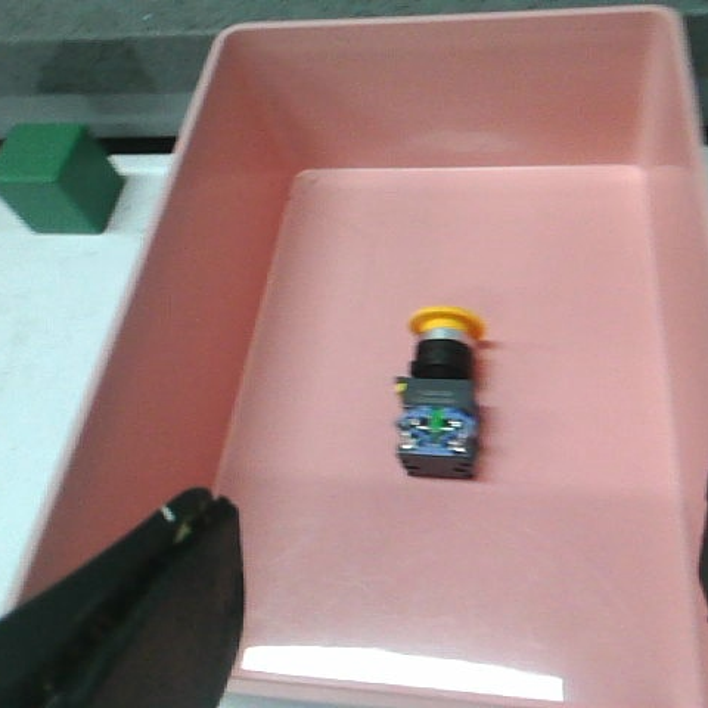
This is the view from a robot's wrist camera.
| finger-to-green cube at pixel <50, 170> gap | 16.0in |
| forward distance from the gripper tips along the tool axis to the pink bin at pixel <500, 165> | 14.1in |
| the pink bin at pixel <500, 165> lateral position vs fingertips | 1.0in right |
